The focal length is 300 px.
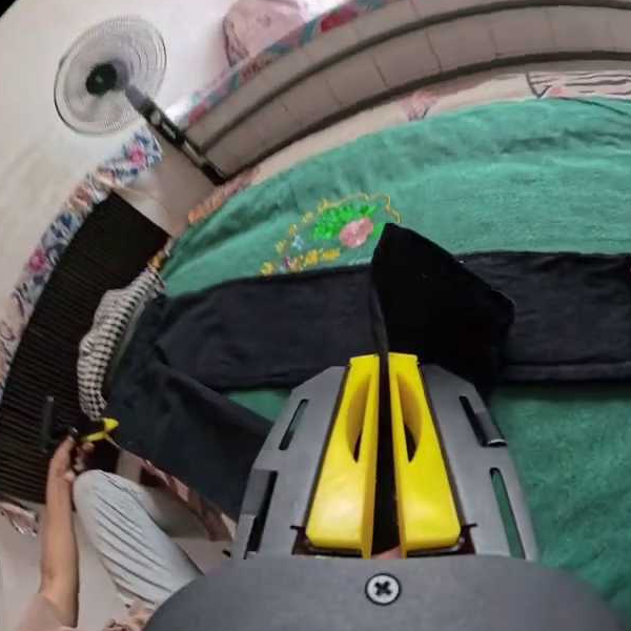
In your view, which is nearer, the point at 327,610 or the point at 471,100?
the point at 327,610

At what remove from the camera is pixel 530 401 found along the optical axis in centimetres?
24.3

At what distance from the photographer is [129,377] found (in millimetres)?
967

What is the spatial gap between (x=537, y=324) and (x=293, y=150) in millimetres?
1135

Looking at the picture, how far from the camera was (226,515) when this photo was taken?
0.439 m

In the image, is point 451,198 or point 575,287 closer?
point 575,287

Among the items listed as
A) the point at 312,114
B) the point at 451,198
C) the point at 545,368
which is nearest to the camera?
the point at 545,368

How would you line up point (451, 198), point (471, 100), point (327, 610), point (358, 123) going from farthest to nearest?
point (358, 123) → point (471, 100) → point (451, 198) → point (327, 610)

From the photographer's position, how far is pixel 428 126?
2.007 ft

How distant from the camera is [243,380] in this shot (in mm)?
567

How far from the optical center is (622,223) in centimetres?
25.4

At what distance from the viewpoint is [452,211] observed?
0.439 m

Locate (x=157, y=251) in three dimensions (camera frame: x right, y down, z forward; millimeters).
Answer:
(-935, -386, 1671)

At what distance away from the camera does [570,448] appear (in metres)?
0.195

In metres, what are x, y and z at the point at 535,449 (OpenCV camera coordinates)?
(0.213, 0.129, 0.217)

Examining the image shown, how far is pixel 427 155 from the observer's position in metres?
0.567

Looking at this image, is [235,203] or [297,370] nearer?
[297,370]

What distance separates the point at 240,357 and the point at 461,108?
30.19 inches

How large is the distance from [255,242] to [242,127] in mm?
1306

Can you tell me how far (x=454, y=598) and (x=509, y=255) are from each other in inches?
16.01

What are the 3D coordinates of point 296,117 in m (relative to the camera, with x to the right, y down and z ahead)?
(-0.172, -1.134, 1.567)

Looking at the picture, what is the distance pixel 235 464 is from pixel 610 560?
0.544 m

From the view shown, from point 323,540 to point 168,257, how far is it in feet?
5.247
